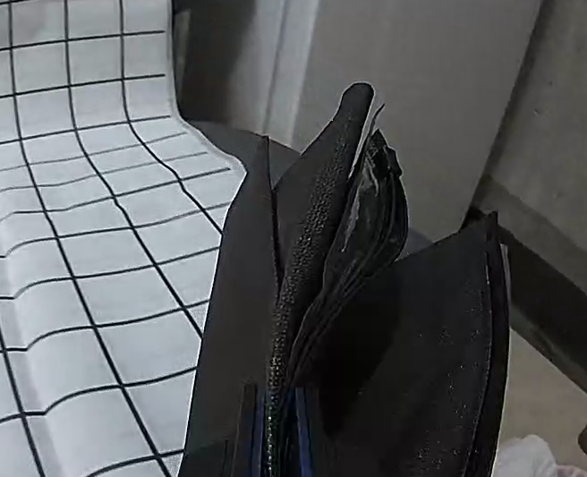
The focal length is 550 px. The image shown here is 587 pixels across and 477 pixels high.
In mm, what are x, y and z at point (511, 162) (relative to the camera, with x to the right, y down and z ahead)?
(432, -154, 1031)

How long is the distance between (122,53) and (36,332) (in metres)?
0.284

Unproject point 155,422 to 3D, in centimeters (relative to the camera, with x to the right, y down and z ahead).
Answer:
(-5.6, 7.5, 21.2)

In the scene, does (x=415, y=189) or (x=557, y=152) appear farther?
(x=557, y=152)

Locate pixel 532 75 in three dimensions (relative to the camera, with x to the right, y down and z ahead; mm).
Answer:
(450, -309, 940)

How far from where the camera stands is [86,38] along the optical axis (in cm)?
41.5

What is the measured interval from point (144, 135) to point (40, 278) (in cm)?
20.1

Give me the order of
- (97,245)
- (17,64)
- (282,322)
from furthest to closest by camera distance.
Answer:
(17,64)
(97,245)
(282,322)

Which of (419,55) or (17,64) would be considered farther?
(419,55)

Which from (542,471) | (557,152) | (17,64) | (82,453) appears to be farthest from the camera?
(557,152)

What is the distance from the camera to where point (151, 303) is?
0.893 ft

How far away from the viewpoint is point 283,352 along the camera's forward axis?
0.109 metres

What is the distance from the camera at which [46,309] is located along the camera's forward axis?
0.253m

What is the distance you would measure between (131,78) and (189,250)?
0.703 ft

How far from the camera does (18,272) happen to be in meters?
0.272

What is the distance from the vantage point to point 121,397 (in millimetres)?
218

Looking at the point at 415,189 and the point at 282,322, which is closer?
the point at 282,322

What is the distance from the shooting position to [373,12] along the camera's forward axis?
577mm

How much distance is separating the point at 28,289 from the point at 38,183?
0.125 meters

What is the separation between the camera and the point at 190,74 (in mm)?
717

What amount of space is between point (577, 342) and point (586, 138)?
1.334 feet

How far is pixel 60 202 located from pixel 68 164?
0.198ft

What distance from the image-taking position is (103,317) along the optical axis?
0.257 meters
